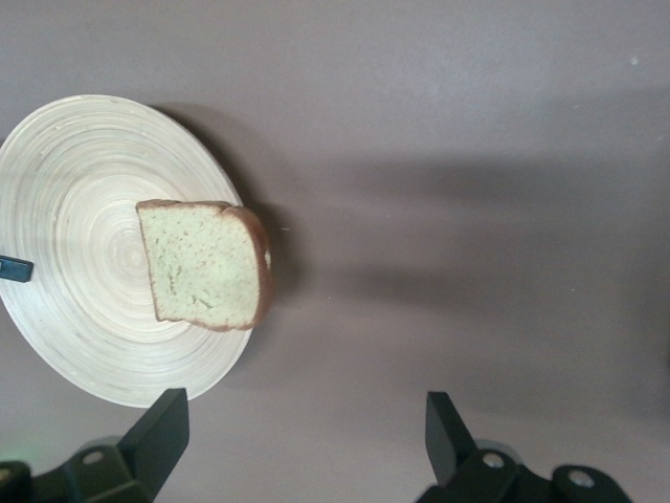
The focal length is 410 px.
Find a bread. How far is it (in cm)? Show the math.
Location: (207, 248)
Edges: (201, 202), (208, 328)
Size in pixels = √((208 − 201)² + (328 − 202)²) = 126 px
Physical size ≈ 12.0 cm
Depth = focal length × physical size ÷ size in pixels = 410 × 12.0 ÷ 126 = 39.0 cm
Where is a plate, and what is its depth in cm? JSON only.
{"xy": [87, 156], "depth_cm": 39.4}
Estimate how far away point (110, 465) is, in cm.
10.4
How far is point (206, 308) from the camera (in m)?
0.38
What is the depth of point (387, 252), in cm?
36.0
